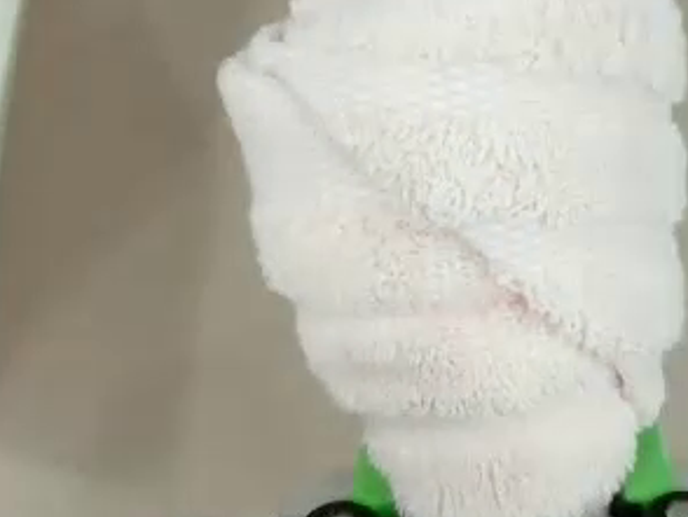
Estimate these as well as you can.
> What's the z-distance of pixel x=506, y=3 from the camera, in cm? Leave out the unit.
10.0
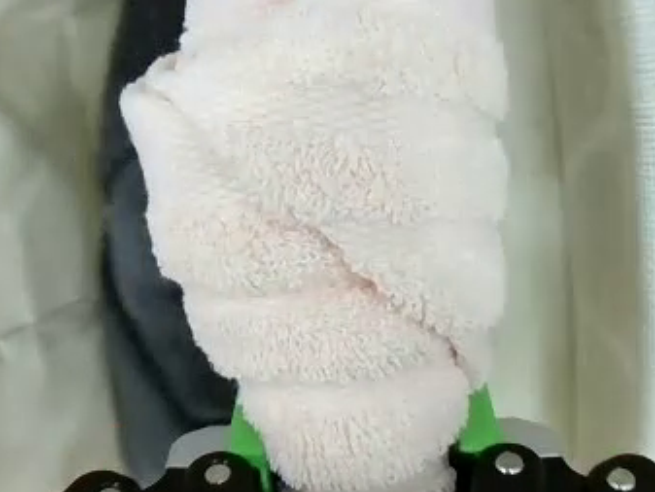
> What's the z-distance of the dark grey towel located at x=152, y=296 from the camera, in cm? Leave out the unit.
23.7
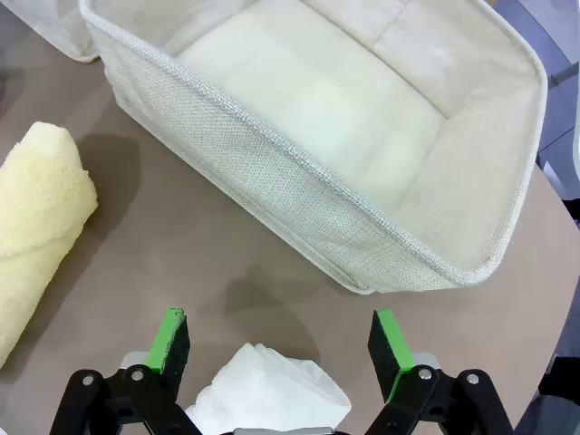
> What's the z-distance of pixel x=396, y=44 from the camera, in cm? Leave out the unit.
27.5
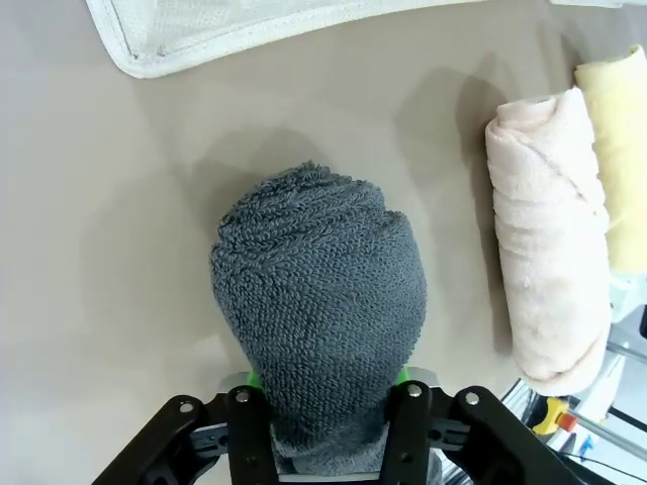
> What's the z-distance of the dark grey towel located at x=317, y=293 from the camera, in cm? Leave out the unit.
10.0
